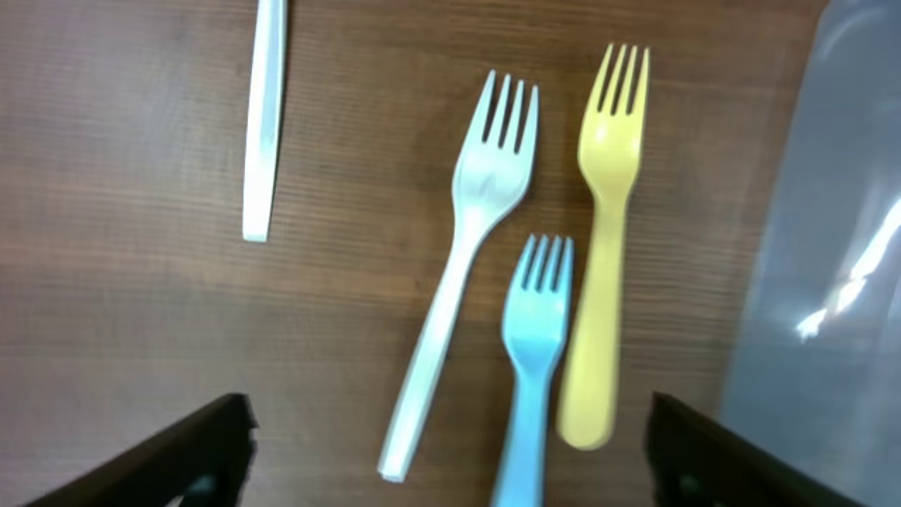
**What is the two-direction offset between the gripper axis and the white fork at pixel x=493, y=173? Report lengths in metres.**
right 0.016 metres, up 0.025 metres

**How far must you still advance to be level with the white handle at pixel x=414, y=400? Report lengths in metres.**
approx. 0.071 metres

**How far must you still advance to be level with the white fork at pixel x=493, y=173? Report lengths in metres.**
approx. 0.093 metres

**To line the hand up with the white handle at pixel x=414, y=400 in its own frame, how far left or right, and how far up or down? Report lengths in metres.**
left 0.014 metres, down 0.063 metres

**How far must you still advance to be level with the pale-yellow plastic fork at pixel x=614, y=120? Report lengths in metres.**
approx. 0.113 metres

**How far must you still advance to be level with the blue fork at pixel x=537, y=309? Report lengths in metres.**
approx. 0.085 metres

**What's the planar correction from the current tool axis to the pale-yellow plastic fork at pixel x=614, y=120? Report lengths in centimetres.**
right 6.5 centimetres, up 4.1 centimetres

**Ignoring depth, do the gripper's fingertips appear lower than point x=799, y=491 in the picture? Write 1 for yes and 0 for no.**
0

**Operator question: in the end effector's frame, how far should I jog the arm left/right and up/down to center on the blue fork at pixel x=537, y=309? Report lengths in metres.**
right 0.035 metres, down 0.028 metres

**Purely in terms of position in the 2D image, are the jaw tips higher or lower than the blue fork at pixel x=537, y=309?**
lower

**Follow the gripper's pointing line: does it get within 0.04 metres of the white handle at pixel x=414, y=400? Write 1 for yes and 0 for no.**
0

